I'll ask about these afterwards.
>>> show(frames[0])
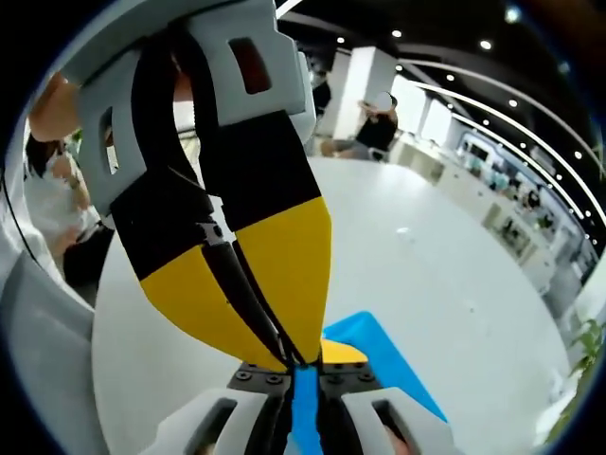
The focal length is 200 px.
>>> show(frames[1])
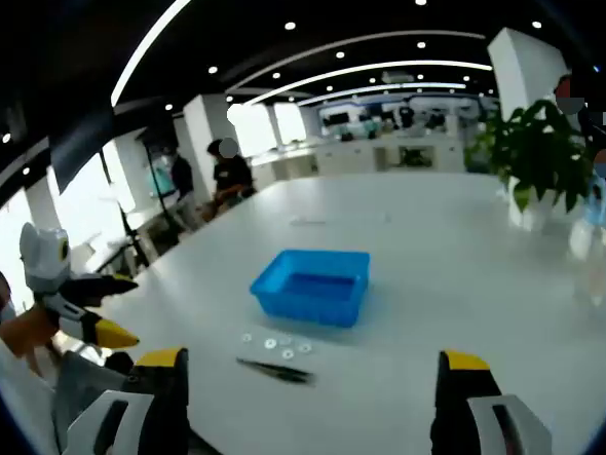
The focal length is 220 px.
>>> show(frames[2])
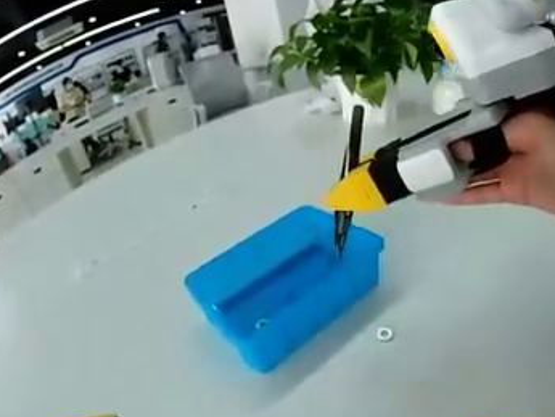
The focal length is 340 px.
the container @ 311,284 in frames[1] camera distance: 38.7 centimetres
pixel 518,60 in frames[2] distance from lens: 13.5 centimetres
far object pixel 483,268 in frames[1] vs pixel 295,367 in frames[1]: pixel 483,268 in frames[1]
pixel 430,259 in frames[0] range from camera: 37.0 centimetres
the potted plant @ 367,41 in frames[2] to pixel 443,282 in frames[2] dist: 47.5 centimetres
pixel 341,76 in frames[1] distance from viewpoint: 390.3 centimetres
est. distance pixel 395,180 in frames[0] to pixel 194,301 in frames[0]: 80.1 centimetres
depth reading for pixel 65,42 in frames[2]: 362.2 centimetres
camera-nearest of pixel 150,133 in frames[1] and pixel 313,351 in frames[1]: pixel 313,351 in frames[1]
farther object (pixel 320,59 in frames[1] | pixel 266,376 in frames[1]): pixel 320,59 in frames[1]
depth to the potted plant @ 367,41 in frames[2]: 57.9 centimetres
